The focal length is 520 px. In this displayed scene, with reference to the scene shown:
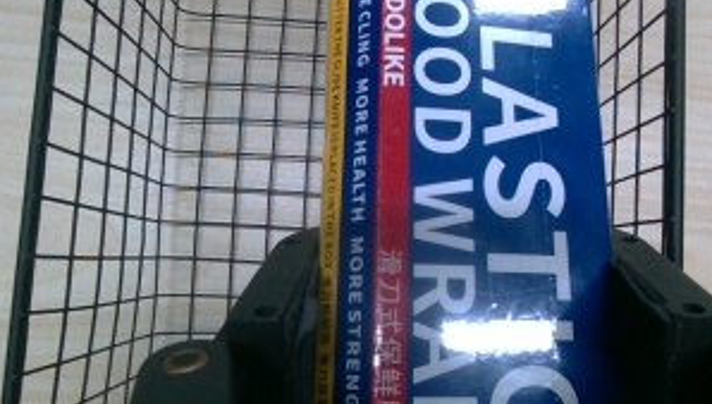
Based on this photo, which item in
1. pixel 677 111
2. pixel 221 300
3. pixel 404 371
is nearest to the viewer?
pixel 404 371

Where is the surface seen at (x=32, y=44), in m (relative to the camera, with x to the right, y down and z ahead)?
(-0.118, -0.058, 0.206)

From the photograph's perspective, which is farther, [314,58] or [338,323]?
[314,58]

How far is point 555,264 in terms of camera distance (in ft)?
0.278

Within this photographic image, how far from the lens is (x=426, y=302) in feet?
0.272

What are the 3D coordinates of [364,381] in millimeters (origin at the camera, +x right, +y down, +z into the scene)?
(1, 28, 80)

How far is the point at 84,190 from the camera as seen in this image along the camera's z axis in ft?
0.650

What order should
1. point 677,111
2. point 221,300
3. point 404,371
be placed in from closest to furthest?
point 404,371 < point 677,111 < point 221,300

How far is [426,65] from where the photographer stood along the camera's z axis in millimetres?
96

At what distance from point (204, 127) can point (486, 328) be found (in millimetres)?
149

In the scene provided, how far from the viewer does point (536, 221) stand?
0.087 m

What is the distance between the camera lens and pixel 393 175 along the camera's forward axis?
90 millimetres

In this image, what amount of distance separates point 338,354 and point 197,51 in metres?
0.156

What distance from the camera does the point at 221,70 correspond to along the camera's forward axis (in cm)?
20.3

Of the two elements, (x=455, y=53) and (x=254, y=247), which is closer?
(x=455, y=53)

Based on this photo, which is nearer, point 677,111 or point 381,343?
point 381,343

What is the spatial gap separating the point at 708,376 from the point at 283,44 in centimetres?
17.9

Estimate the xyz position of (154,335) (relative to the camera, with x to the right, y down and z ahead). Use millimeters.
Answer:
(-72, 48, 191)

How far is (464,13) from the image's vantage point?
0.326 ft

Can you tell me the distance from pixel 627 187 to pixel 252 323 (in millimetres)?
177

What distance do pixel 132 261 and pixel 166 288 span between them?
1.5 centimetres

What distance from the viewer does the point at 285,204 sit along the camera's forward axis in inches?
7.75
